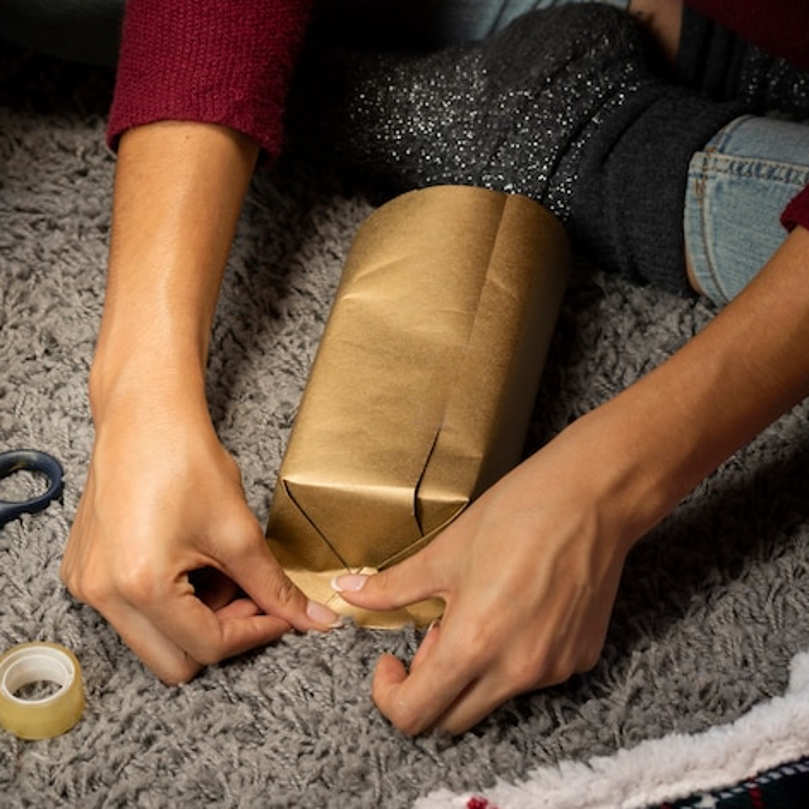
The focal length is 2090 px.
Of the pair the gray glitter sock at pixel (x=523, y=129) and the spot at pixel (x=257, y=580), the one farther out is the gray glitter sock at pixel (x=523, y=129).
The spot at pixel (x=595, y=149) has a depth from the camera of 1.086m.
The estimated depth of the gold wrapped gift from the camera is 0.971m.
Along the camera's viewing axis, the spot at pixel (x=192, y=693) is 0.945m out.
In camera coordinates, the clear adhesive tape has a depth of 0.960m.
